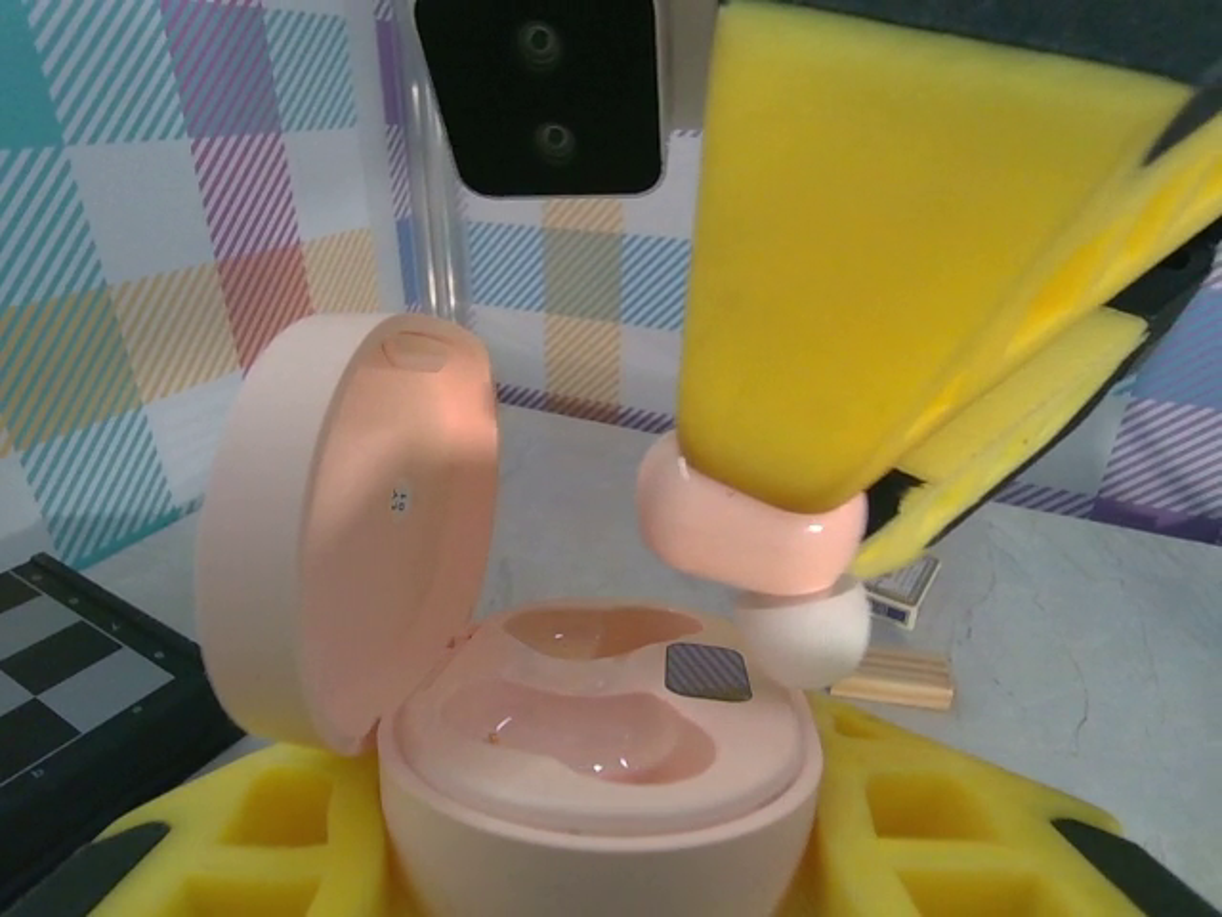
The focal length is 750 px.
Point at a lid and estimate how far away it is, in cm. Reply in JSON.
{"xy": [346, 524], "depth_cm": 6.5}
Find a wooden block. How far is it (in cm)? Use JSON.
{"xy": [892, 677], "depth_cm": 38.9}
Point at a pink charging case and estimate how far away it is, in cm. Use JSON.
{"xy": [569, 774], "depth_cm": 5.4}
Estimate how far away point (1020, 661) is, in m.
0.419
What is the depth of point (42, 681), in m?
0.342
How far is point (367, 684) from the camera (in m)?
0.065
